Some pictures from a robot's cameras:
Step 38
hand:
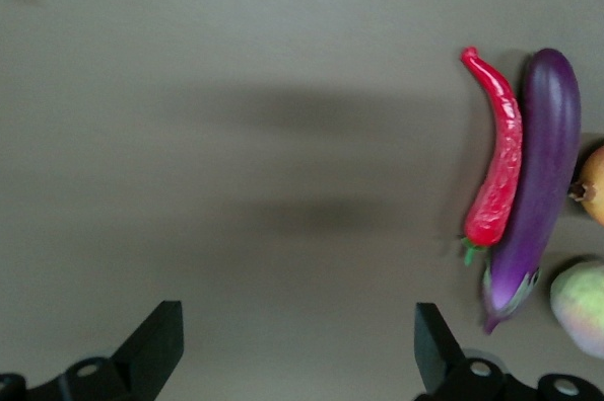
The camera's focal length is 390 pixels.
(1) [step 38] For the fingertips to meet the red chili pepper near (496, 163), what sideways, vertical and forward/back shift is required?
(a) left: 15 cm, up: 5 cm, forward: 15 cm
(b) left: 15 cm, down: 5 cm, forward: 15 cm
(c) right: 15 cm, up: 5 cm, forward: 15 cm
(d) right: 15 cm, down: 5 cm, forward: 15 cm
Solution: c
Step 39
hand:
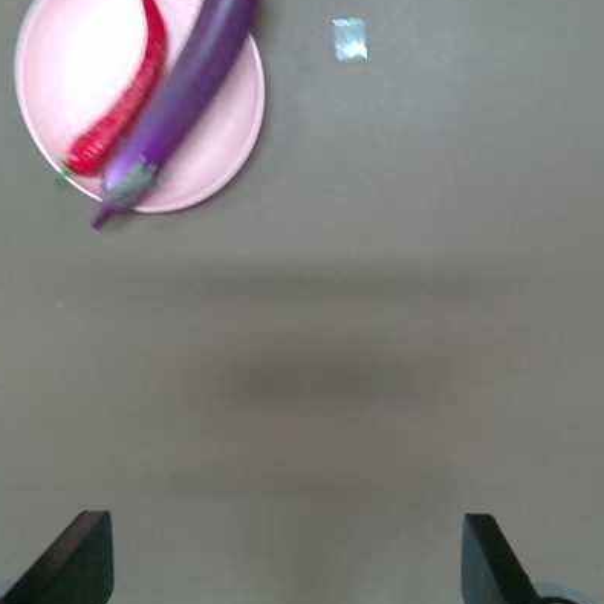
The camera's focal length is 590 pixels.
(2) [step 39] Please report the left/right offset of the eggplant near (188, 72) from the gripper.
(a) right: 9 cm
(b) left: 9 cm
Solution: b
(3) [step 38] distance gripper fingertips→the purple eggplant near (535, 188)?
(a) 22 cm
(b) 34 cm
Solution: a
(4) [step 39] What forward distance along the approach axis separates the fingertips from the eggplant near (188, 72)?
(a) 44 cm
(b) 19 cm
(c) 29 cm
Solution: c
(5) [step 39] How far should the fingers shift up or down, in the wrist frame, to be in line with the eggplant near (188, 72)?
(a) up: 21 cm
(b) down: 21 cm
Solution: a
